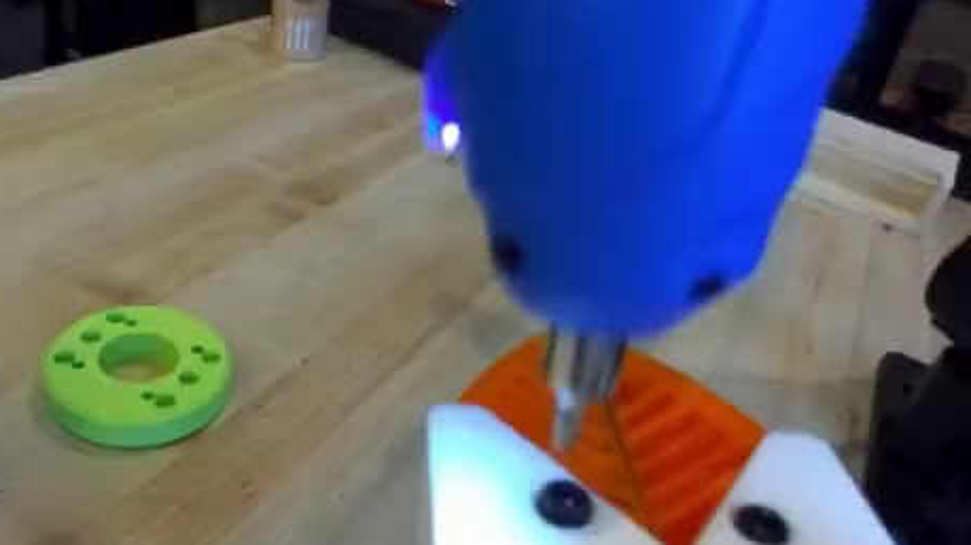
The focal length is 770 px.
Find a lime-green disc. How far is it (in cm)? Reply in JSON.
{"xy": [136, 365], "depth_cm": 39.6}
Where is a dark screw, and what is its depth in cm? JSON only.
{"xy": [556, 510], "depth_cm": 11.0}
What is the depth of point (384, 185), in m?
0.61
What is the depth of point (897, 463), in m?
0.40
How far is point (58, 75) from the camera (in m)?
0.68
